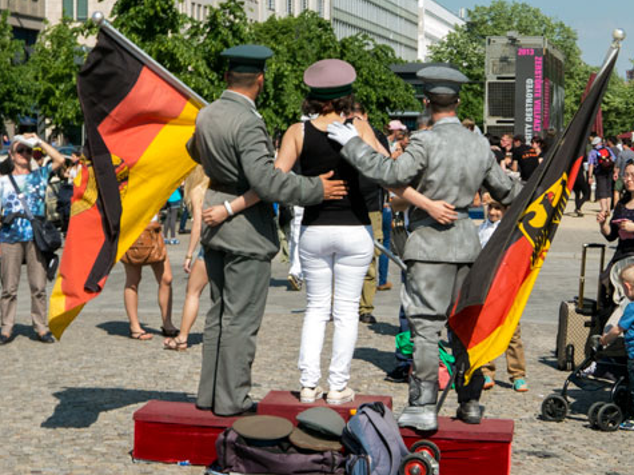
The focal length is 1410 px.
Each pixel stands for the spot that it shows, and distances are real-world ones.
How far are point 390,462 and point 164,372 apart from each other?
4.04 m

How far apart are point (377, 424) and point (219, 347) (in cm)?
111

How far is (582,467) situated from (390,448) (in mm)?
1369

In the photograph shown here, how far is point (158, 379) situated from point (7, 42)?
5249 centimetres

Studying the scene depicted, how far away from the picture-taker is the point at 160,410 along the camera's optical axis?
7.98 meters

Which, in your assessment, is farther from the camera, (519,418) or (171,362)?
(171,362)

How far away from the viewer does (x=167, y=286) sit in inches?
514

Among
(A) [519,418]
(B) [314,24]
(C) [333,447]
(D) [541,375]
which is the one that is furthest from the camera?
(B) [314,24]

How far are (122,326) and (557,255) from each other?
11161mm

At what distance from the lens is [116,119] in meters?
8.46

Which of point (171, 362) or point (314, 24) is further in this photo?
point (314, 24)

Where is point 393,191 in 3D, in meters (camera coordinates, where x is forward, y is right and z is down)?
(7.44, 0.40, -0.24)

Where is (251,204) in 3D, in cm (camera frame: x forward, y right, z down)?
(773, -36, -18)

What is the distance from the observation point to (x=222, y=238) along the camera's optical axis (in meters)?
7.76

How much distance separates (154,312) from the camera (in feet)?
49.5

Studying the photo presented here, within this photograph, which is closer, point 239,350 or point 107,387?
point 239,350

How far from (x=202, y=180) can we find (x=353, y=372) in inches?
90.1

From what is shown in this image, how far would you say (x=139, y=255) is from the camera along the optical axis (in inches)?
509

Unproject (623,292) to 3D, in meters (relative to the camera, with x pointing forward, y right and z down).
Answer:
(9.64, 2.12, 0.38)

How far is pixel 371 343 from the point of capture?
12.9m

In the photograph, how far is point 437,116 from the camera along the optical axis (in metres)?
7.67

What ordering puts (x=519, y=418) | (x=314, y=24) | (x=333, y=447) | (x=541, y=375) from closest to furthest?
(x=333, y=447)
(x=519, y=418)
(x=541, y=375)
(x=314, y=24)

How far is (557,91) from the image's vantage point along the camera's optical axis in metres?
51.0
